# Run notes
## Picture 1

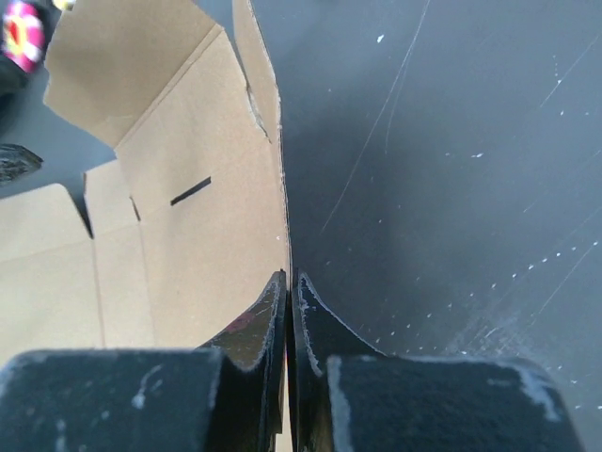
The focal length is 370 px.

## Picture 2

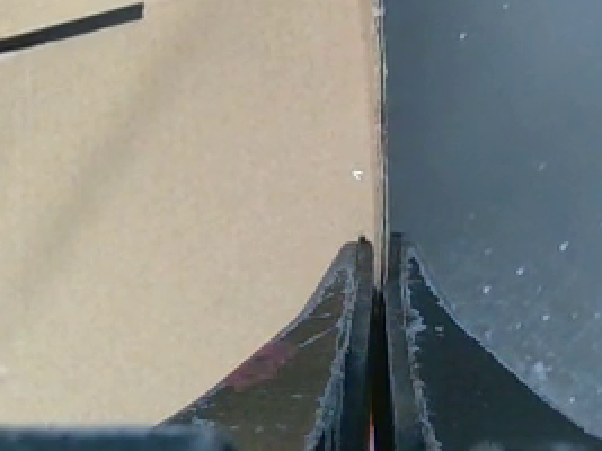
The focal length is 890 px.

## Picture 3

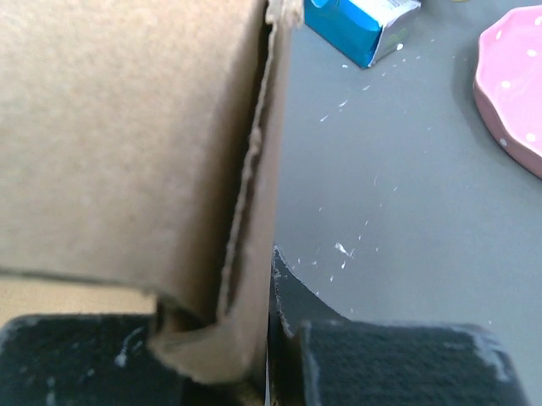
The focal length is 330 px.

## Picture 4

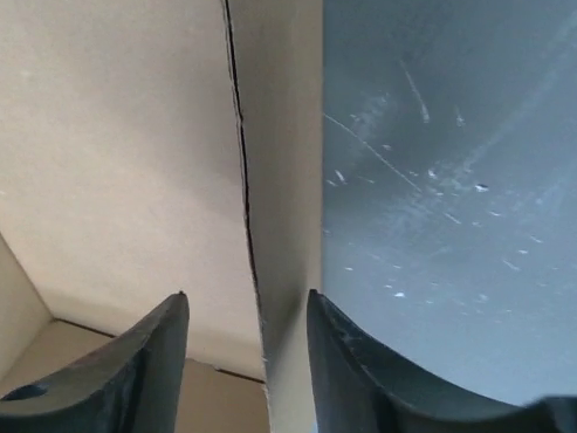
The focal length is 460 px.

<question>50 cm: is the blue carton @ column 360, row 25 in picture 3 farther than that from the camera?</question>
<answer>No</answer>
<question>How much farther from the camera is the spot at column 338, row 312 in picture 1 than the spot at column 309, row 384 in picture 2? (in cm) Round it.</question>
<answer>18 cm</answer>
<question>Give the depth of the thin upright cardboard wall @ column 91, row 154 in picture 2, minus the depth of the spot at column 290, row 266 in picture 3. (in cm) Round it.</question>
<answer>3 cm</answer>
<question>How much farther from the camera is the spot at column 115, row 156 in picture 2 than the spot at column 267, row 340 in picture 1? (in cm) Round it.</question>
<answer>15 cm</answer>
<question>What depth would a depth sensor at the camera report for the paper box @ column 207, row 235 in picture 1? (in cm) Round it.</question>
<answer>About 23 cm</answer>
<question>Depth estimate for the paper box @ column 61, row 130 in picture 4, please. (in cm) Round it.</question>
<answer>About 18 cm</answer>
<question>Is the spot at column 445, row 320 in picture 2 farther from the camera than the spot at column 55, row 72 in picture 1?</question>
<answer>No</answer>
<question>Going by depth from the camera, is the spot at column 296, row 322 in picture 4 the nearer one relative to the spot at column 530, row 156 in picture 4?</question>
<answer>No</answer>
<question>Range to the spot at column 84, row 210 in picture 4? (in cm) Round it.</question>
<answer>About 20 cm</answer>
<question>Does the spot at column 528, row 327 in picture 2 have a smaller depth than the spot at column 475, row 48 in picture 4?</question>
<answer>No</answer>
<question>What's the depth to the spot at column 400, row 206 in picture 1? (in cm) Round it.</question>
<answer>About 26 cm</answer>
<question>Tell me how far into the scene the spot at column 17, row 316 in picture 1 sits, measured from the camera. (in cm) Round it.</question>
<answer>About 35 cm</answer>
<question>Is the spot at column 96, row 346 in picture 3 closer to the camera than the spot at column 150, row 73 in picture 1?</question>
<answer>Yes</answer>
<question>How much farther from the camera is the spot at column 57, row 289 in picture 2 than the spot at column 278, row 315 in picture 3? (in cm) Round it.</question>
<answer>17 cm</answer>
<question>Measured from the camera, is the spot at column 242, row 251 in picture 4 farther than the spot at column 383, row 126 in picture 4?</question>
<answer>Yes</answer>
